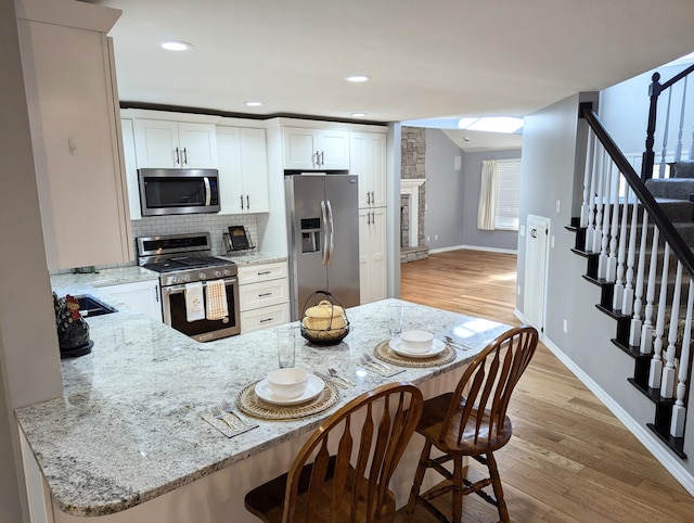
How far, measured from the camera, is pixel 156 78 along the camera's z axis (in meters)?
3.03

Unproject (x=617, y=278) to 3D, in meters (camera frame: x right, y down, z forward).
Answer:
(1.91, 0.12, 3.30)

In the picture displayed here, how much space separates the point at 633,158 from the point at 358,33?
4.89 meters

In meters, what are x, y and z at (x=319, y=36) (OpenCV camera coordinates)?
(-0.13, -1.05, 2.18)

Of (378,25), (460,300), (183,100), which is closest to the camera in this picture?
(378,25)

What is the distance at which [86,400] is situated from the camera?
1.67m

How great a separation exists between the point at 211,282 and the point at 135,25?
2522mm

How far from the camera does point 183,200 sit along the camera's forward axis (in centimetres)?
430

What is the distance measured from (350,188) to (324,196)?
0.38 m

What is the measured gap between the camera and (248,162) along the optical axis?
15.7 feet

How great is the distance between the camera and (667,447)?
104 inches

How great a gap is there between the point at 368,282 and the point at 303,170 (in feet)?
5.15

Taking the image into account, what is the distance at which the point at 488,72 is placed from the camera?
9.85ft

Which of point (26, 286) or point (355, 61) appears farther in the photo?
point (355, 61)

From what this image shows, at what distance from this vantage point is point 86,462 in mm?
1288

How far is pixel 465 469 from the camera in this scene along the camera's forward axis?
2.64 metres

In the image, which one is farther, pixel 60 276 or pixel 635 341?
pixel 60 276

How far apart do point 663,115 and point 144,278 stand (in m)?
5.97

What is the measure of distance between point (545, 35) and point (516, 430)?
2.38 meters

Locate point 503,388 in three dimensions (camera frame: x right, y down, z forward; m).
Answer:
(0.66, 0.54, 1.96)

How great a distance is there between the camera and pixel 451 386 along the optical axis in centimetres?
246

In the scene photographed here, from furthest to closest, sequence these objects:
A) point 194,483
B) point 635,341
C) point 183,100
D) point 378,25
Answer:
point 183,100
point 635,341
point 378,25
point 194,483

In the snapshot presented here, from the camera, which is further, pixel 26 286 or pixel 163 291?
pixel 163 291
